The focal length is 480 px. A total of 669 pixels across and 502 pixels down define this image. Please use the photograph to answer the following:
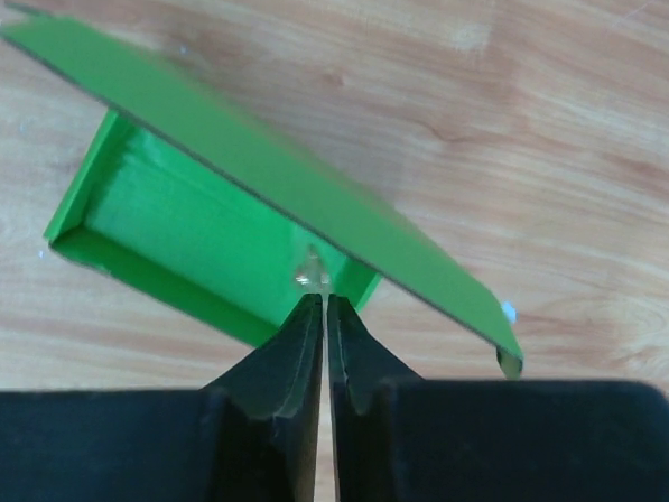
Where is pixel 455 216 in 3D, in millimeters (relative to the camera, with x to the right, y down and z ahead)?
(60, -17, 240)

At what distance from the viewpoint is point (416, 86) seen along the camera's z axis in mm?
219

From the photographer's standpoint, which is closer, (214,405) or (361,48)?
(214,405)

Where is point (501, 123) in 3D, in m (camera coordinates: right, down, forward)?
(0.080, -0.061, 0.232)

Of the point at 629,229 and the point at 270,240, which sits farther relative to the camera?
the point at 629,229

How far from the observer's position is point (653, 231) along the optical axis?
10.50 inches

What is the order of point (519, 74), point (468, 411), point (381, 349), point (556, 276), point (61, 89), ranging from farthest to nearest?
1. point (556, 276)
2. point (519, 74)
3. point (61, 89)
4. point (381, 349)
5. point (468, 411)

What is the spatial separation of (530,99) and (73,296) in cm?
23.2

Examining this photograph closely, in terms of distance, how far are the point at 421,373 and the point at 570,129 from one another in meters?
0.15

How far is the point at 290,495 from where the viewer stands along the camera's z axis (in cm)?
5.9

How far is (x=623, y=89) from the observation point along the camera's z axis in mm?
241

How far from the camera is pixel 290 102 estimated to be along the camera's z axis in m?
0.21

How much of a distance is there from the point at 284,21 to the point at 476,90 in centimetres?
9.4

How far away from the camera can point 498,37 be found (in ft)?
0.72

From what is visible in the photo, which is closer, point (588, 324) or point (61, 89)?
point (61, 89)

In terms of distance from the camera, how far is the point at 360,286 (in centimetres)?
22.8

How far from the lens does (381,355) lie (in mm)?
95

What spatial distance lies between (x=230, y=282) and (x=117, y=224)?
0.06 metres

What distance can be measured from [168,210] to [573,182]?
0.20 m

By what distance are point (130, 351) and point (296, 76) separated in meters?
0.15

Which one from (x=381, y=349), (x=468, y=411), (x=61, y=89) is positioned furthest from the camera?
(x=61, y=89)

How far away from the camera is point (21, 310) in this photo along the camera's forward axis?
0.686ft

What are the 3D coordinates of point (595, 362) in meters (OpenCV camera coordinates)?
(0.153, 0.065, 0.283)
